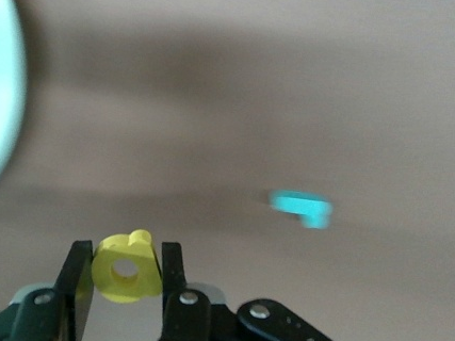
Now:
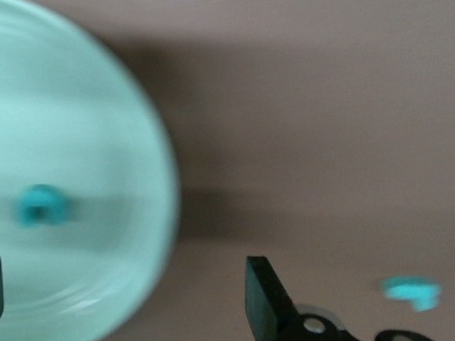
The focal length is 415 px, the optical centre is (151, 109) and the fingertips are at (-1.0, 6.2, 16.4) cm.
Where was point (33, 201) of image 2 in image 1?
out of view
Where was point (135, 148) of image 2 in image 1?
out of view
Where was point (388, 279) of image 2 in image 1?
[280, 190]
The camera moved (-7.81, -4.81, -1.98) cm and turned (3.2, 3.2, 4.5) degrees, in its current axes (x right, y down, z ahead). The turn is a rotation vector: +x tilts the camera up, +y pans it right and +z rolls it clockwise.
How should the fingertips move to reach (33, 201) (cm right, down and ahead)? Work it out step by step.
In image 1: out of view, so can't triangulate
Depth by eye ≈ 21.4 cm
Right of the camera = (x - centre x) × depth / focal length = (33 - 151) × 21.4 / 415 = -6.1 cm
Down from the camera = (y - centre y) × depth / focal length = (201 - 109) × 21.4 / 415 = 4.7 cm
From the fingertips = (right, down, depth) - fingertips = (-6.1, 4.7, 21.4) - (-1.0, 6.2, 16.4) = (-5.1, -1.5, 5.0) cm
Would closing now pinch that exact spot? no
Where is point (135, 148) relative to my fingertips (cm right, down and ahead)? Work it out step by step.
In image 1: out of view, so can't triangulate
Depth by eye ≈ 19.9 cm
Right of the camera = (x - centre x) × depth / focal length = (135 - 151) × 19.9 / 415 = -0.8 cm
Down from the camera = (y - centre y) × depth / focal length = (148 - 109) × 19.9 / 415 = 1.9 cm
From the fingertips = (right, down, depth) - fingertips = (-0.8, 1.9, 19.9) - (-1.0, 6.2, 16.4) = (0.2, -4.3, 3.5) cm
Would closing now pinch that exact spot? no
